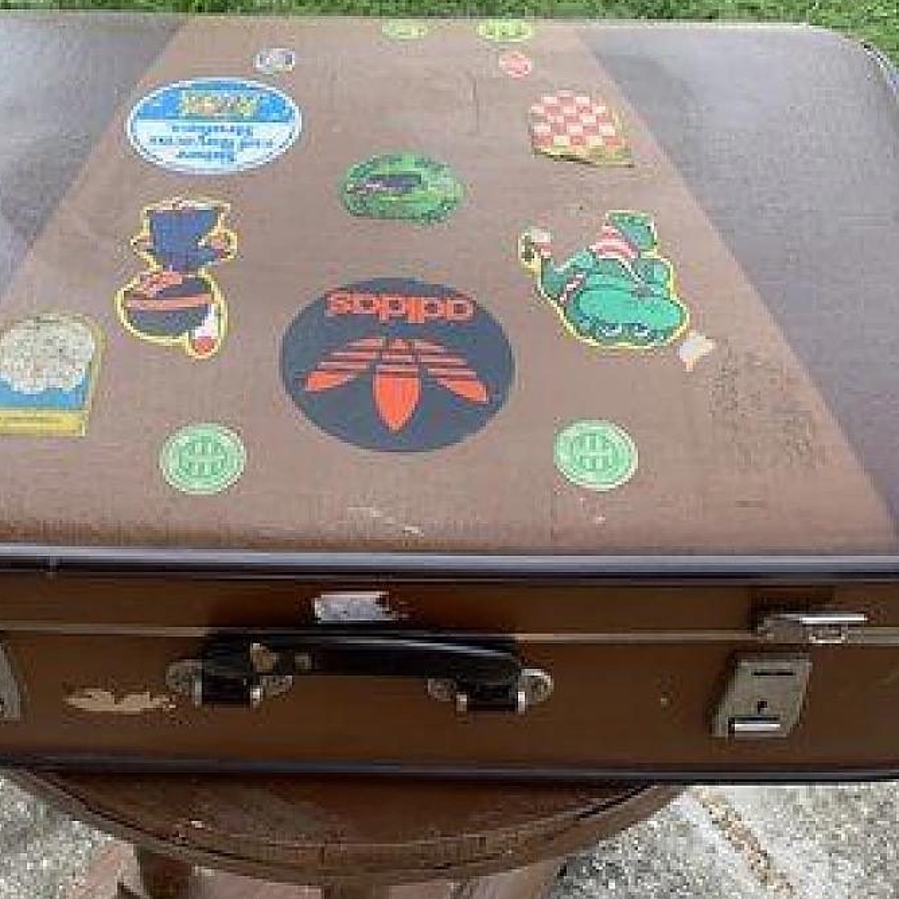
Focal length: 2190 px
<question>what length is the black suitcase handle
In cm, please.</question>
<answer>close to 15.8 centimeters</answer>
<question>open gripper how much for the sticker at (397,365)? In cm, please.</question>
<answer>Just about 10.1 centimeters.</answer>
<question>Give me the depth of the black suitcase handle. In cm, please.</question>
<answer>Approximately 91.3 centimeters.</answer>
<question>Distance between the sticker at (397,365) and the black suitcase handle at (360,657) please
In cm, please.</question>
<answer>Around 13.2 centimeters.</answer>
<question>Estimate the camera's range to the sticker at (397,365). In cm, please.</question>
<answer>Estimated at 95.9 centimeters.</answer>
